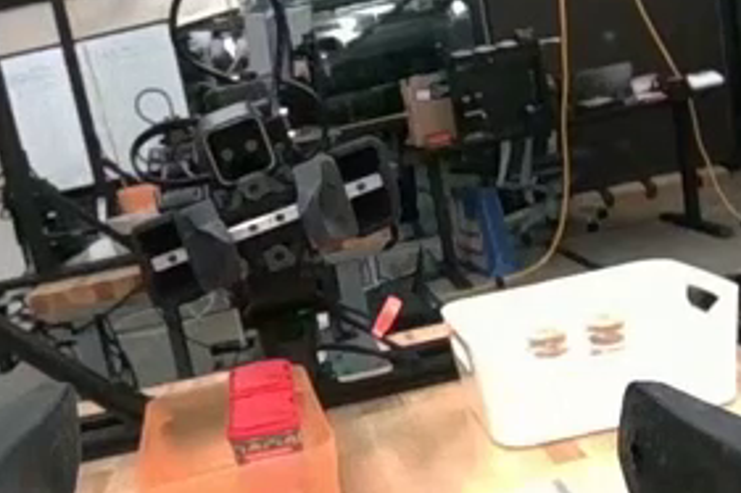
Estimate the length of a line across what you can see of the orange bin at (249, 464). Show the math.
Real size ≈ 12.3 cm
Endpoints: (138, 487), (334, 448)
Size in the image = √((334 − 138)² + (487 − 448)²) = 200 px
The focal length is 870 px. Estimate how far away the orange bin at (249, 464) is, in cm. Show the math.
Depth = focal length × real size ÷ size in the image = 870 × 12.3 ÷ 200 = 53.5 cm
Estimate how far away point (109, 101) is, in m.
3.936
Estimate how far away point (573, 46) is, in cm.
433.2
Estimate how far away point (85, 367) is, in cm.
76.7
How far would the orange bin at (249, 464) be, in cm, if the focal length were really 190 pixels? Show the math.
Depth = focal length × real size ÷ size in the image = 190 × 12.3 ÷ 200 = 11.7 cm
